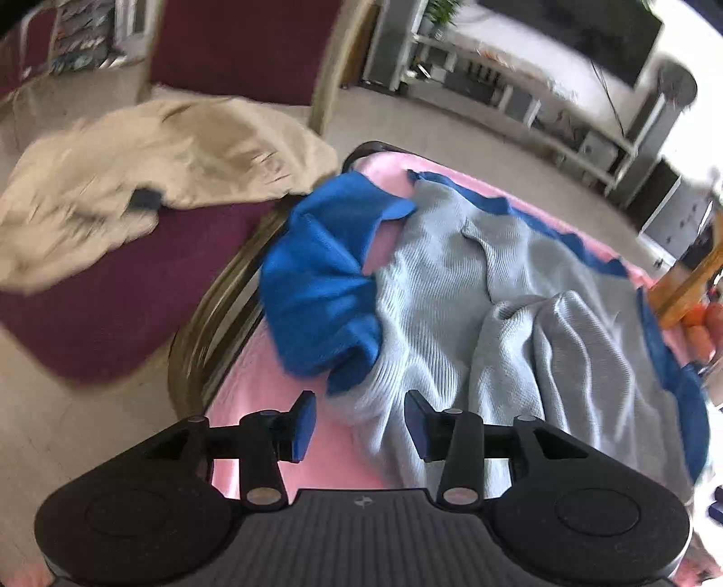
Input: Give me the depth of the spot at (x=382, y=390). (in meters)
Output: Somewhere near 0.213 meters.
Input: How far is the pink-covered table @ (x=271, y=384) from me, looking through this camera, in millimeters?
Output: Estimated at 235 millimeters.
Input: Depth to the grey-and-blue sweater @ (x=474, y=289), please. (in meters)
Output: The depth is 0.337 meters.
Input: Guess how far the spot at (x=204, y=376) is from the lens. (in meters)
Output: It's 0.250 meters away.
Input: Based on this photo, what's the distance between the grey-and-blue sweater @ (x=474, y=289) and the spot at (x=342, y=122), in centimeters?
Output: Roughly 149.1 centimeters.
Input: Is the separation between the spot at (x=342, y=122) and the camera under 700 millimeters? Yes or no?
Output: No.
